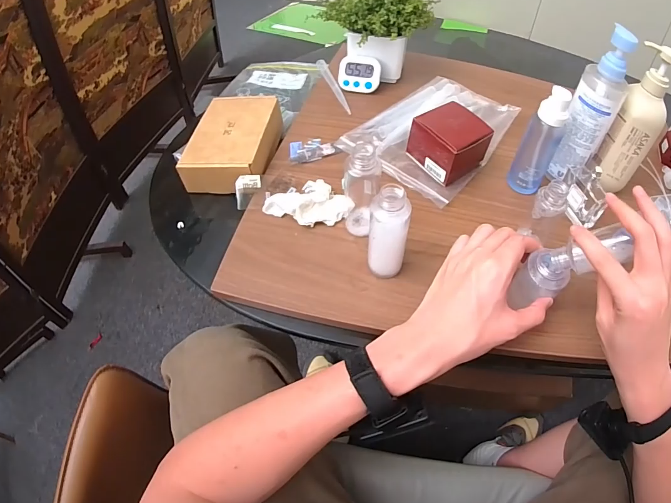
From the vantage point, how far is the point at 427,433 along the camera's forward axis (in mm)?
874

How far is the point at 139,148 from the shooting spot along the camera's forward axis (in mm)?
1448

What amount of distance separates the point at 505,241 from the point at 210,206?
0.383m

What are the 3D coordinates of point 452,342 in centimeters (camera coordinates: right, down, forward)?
(9.6, 7.7, 30.3)

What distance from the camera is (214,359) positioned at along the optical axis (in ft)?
1.250

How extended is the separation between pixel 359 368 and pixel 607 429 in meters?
0.255

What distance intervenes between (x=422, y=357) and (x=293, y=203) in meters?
0.238

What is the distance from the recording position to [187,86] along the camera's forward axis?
4.912ft

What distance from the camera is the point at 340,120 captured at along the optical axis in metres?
0.573

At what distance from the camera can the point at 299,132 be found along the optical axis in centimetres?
56.6

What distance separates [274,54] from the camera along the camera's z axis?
1.958 metres

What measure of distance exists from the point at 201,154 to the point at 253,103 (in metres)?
0.119

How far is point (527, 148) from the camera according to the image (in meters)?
0.433

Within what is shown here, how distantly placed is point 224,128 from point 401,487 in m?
0.603

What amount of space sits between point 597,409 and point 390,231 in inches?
11.14

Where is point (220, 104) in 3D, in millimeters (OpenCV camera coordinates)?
(-187, -224, 553)

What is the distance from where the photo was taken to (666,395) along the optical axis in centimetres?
23.5

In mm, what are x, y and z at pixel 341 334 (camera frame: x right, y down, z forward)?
(5, 90, 409)
